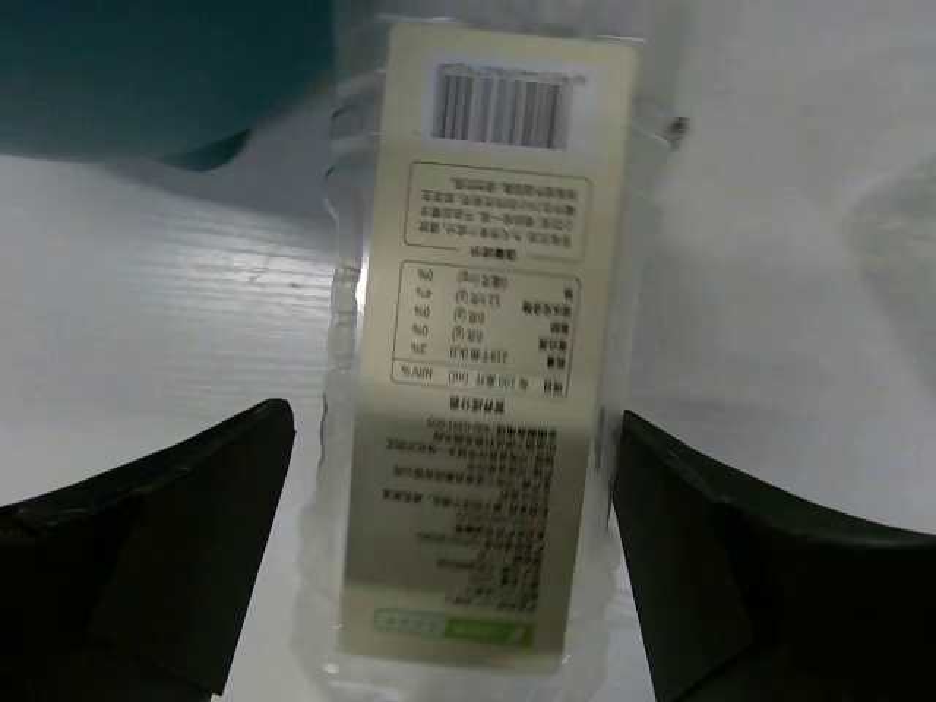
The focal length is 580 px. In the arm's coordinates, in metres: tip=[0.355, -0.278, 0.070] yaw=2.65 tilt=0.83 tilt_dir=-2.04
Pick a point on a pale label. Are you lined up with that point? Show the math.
Pale label: at (483, 367)
Spot straight below the gripper: (444, 420)
Gap right in the picture ≈ 0.009 m
Gap up in the picture ≈ 0.016 m
Picture right, in the arm's axes = (cos(yaw), sin(yaw)) = (cos(2.65), sin(2.65)) = (-0.882, 0.472)
Picture up, in the arm's axes = (-sin(yaw), cos(yaw)) = (-0.472, -0.882)
Move = gap right × picture right + gap up × picture up = 0.009 × (-0.882, 0.472) + 0.016 × (-0.472, -0.882) = (-0.015, -0.010) m
New position = tip + move = (0.355, -0.278) + (-0.015, -0.010) = (0.340, -0.288) m
Distance to move = √((-0.015)² + (-0.010)²) = 0.018 m
Lined up (within 0.02 m)? 0.018 < 0.02, so yes
